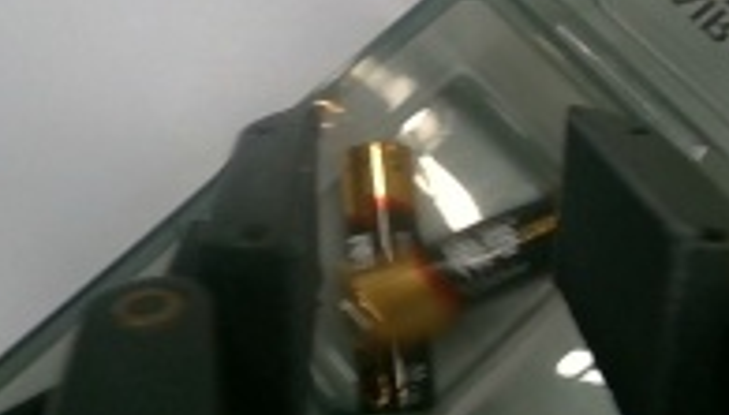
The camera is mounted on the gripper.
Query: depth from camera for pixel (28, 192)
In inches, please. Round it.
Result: 7 inches
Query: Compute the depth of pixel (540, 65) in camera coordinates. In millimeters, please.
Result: 164 millimeters
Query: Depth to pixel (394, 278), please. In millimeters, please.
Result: 138 millimeters
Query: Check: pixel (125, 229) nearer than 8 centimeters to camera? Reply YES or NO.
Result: NO
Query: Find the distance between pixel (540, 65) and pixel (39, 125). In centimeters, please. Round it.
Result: 11 centimeters
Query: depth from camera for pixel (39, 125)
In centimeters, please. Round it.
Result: 17 centimeters
